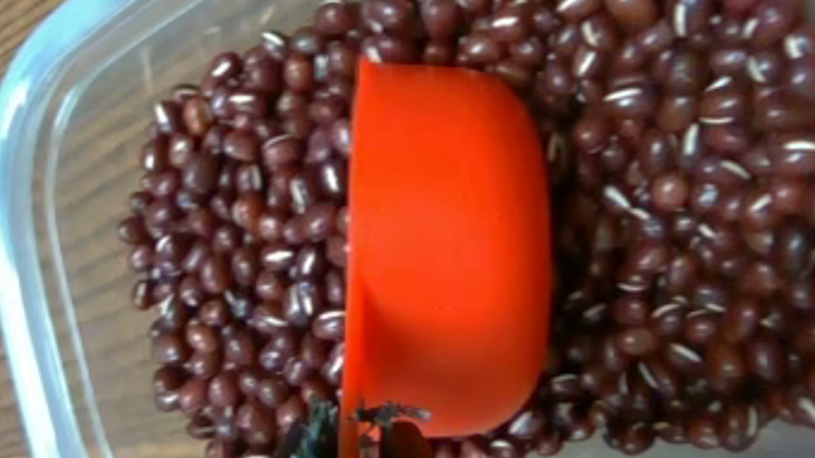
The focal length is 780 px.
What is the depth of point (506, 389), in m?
0.119
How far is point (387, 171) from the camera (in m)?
0.116
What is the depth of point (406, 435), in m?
0.086
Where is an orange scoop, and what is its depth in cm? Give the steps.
Pixel: (449, 264)
Endpoints: (444, 435), (457, 71)
Span in pixels = sqrt((457 - 444)**2 + (435 - 71)**2) = 364 px
Real span ~ 5.8 cm
Distance = focal length * real span / span in pixels = 780 * 5.8 / 364 = 12.4 cm
